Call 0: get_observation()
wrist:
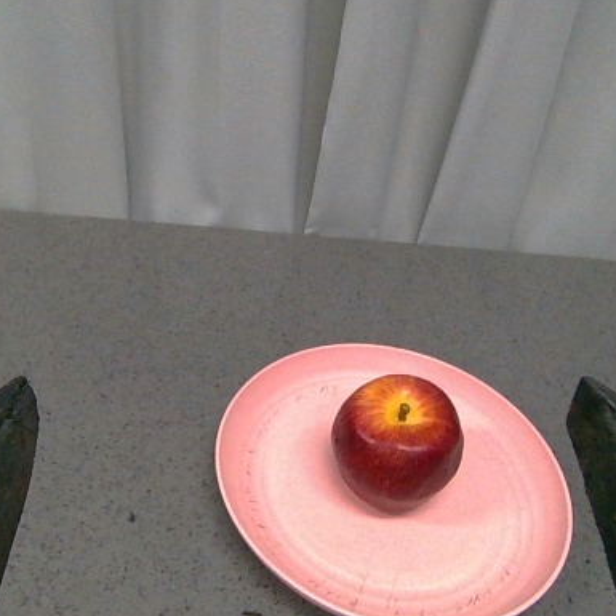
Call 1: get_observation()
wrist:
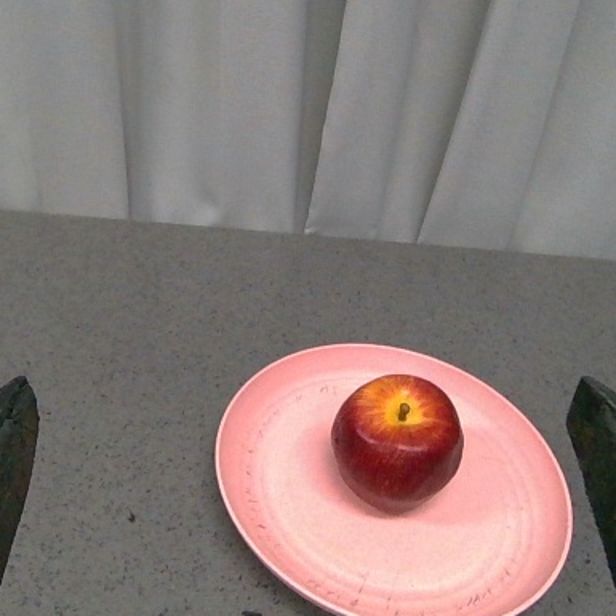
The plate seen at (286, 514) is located 330 mm from the end effector's fingertips.
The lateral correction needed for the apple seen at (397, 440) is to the right.
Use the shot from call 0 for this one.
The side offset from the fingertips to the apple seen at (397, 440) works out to 84 mm right.
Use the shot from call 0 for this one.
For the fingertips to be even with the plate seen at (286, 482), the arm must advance 223 mm.
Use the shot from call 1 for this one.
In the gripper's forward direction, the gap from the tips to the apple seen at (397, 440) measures 198 mm.
